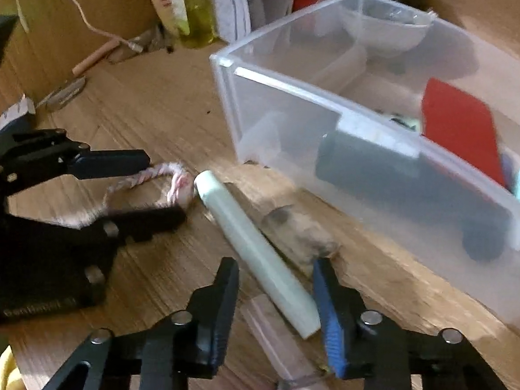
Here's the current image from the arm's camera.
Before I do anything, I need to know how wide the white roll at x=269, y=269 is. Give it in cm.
1.5
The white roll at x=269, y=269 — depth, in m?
0.127
